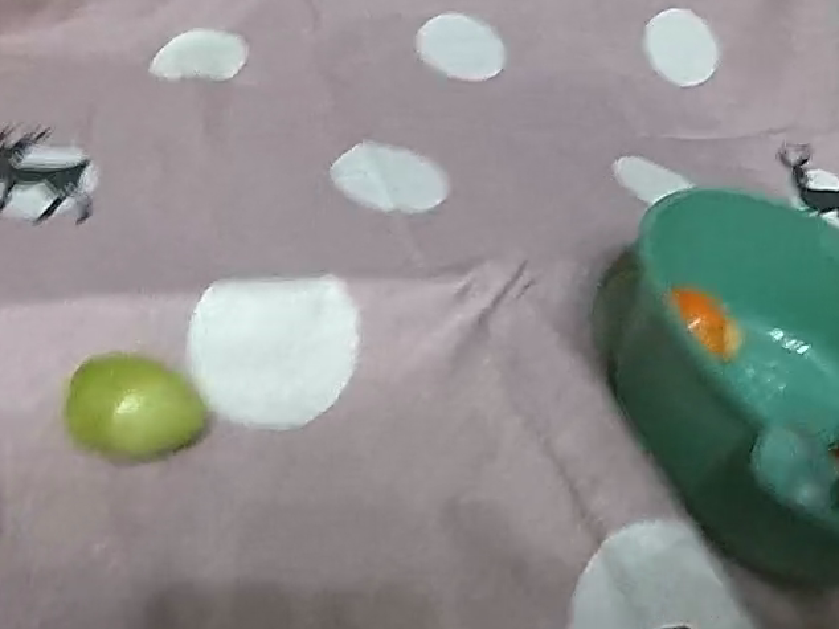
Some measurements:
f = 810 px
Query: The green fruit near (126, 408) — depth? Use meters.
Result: About 0.270 meters.
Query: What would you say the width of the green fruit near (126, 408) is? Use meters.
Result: About 0.036 meters.
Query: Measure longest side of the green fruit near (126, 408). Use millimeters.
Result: About 50 millimeters.
